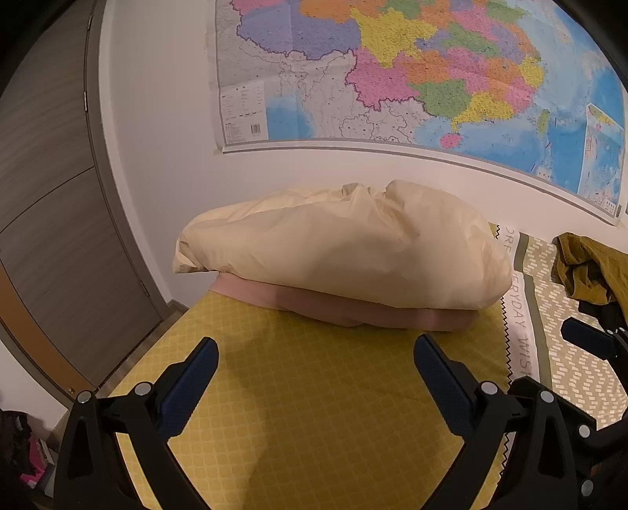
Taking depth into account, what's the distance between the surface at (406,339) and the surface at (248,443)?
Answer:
around 7 in
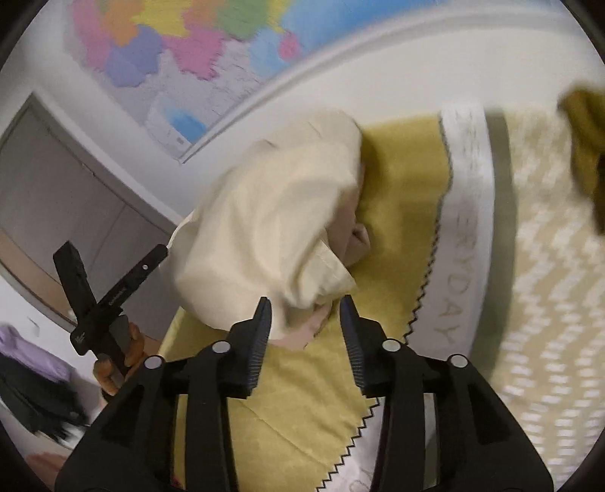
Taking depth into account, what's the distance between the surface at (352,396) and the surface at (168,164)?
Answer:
around 26 in
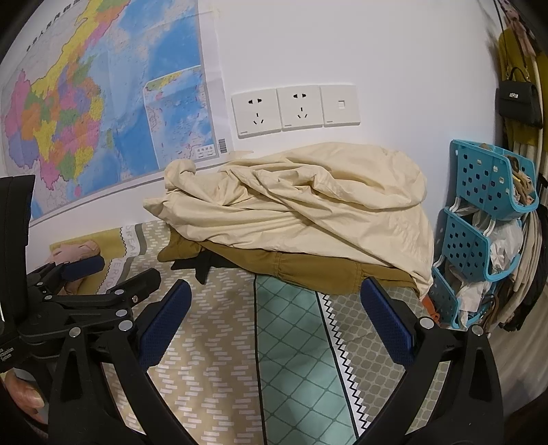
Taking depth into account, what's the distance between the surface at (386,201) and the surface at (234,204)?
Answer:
around 9 in
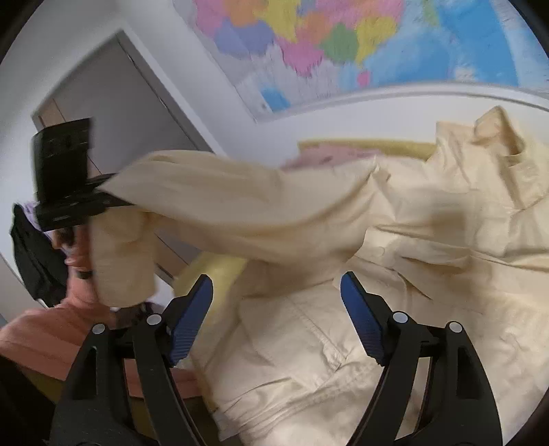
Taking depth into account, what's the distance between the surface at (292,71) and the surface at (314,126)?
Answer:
around 6 in
